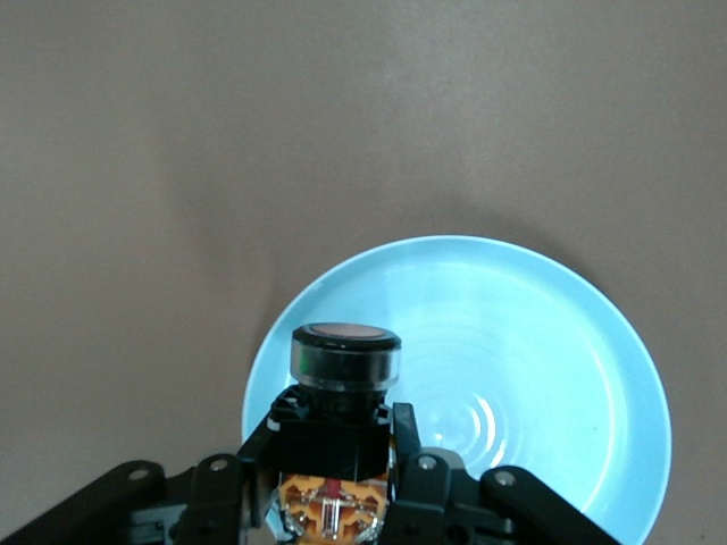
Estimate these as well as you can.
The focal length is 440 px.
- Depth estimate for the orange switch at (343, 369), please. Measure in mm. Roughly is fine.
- The photo places the orange switch at (343, 369) at a depth of 133 millimetres.
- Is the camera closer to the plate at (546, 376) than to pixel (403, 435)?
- no
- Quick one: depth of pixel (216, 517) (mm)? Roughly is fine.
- From the look of it, pixel (216, 517) is 89 millimetres from the camera.
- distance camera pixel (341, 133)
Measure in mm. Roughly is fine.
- Measured from the camera, pixel (341, 133) is 199 millimetres away.
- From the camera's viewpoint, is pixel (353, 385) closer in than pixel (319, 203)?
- yes
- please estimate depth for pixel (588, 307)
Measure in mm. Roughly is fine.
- Pixel (588, 307) is at a depth of 181 millimetres.
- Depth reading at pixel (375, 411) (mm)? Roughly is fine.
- The range from the camera to pixel (375, 411) is 142 millimetres.
